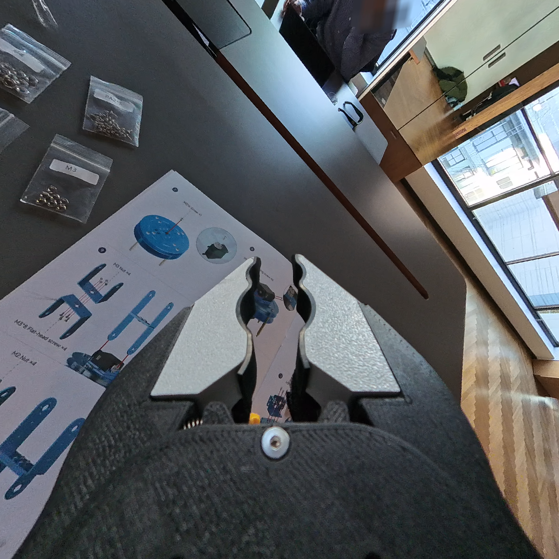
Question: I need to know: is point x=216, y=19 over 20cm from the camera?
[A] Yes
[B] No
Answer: [A] Yes

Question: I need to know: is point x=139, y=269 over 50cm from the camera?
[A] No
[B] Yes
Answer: [A] No

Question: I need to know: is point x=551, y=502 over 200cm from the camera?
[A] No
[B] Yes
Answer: [B] Yes

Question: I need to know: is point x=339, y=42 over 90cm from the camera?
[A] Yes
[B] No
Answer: [A] Yes

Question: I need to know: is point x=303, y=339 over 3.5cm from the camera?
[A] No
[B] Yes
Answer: [B] Yes

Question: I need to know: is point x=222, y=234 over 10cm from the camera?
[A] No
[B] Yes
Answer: [B] Yes

